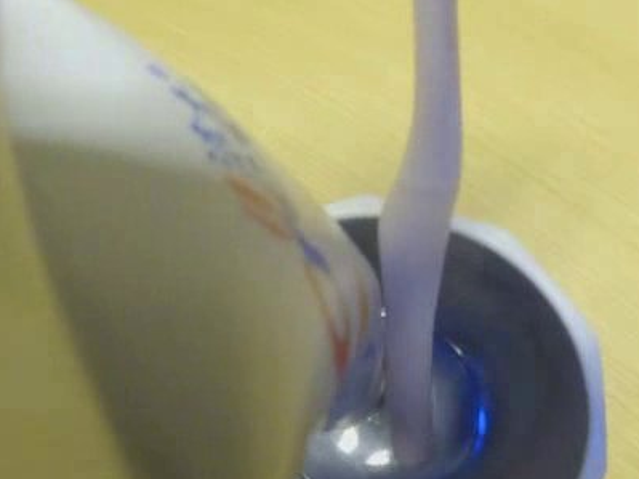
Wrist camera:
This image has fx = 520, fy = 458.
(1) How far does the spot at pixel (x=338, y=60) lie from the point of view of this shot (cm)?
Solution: 31.5 cm
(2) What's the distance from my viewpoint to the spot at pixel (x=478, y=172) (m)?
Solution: 0.271 m
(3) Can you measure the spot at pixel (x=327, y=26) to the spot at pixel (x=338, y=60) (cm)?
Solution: 4.0 cm
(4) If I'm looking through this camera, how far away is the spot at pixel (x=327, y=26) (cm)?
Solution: 33.0 cm
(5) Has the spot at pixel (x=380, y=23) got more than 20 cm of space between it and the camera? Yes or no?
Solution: Yes
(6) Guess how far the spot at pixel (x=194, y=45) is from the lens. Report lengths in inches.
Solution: 13.4 in
